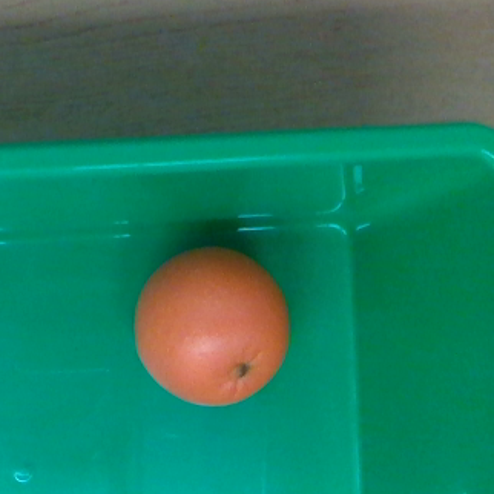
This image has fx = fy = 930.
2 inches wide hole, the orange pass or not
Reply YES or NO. NO
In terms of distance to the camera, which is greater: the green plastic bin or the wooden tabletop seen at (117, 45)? wooden tabletop
